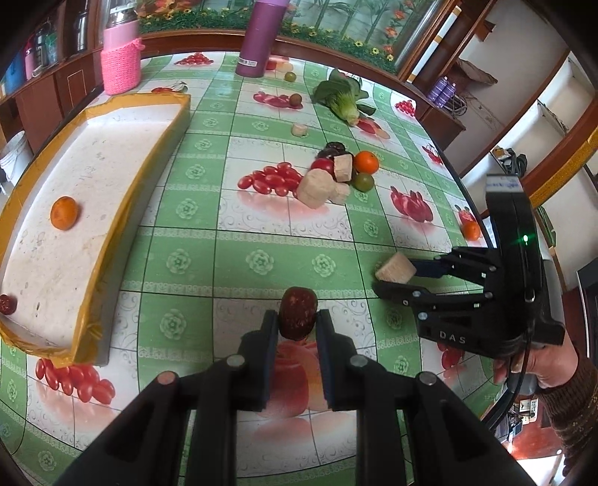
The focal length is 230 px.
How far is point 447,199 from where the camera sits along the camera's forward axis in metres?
0.359

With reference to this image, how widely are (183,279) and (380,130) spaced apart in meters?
0.439

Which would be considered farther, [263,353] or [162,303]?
[162,303]

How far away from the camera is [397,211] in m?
0.279

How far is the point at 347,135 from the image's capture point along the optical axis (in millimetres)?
331

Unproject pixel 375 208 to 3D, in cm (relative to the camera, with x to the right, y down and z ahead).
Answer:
(9.8, -6.1, 26.6)

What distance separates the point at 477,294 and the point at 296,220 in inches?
6.83

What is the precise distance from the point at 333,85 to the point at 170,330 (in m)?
0.419

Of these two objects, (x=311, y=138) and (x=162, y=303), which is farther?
(x=311, y=138)

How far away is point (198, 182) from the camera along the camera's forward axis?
20.3 cm

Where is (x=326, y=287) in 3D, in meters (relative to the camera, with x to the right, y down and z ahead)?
(0.027, 0.026, 0.197)

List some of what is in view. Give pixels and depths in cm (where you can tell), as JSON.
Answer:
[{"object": "dark red fruit", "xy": [298, 312], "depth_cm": 11.3}, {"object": "small red fruit", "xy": [6, 304]}, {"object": "yellow-edged tray", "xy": [157, 161], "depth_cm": 15.9}]

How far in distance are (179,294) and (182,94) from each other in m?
0.232

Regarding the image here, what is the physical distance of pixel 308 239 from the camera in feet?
0.700

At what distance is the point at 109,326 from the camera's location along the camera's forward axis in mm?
118

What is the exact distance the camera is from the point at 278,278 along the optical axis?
187 millimetres

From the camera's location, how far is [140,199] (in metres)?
0.147

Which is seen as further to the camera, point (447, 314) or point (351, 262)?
point (351, 262)
